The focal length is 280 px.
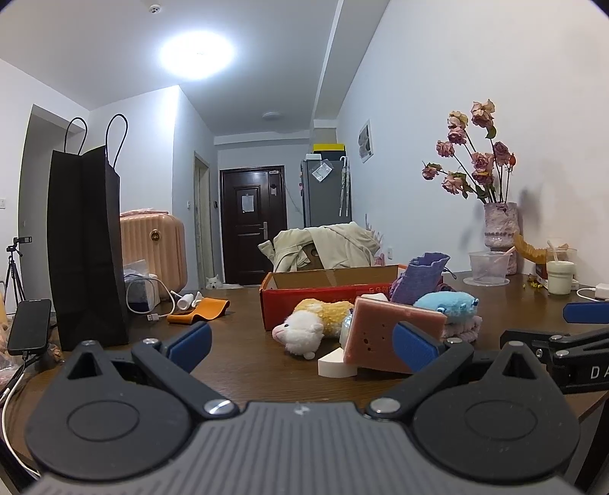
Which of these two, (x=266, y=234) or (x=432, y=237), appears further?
(x=266, y=234)

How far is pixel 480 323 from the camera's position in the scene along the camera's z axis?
0.341 metres

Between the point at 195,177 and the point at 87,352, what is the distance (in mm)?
4215

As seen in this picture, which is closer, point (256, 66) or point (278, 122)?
point (256, 66)

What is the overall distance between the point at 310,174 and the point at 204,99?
175.8 centimetres

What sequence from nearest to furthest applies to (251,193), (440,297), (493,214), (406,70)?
(440,297)
(493,214)
(406,70)
(251,193)

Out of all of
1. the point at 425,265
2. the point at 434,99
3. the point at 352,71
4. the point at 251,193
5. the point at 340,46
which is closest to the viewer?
the point at 425,265

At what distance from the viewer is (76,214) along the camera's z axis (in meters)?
0.335

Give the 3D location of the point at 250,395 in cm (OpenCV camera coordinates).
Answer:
(-5.5, 14.5, 26.3)

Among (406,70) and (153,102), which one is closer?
(406,70)

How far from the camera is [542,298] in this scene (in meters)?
0.465

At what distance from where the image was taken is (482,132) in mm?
895

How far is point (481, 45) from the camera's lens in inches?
28.30

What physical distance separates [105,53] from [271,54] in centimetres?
169.1

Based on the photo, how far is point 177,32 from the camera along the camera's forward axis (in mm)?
1725

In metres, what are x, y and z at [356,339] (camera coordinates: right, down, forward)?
(0.053, 0.087, 0.278)

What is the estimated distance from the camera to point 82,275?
0.342 metres

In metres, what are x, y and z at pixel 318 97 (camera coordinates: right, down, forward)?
(0.183, -1.943, 3.159)

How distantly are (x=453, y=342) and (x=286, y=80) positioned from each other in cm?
352.7

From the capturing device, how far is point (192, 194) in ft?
11.490

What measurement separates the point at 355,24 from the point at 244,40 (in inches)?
40.55

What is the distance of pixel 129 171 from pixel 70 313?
3017 mm

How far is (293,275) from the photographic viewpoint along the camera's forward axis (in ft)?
2.266
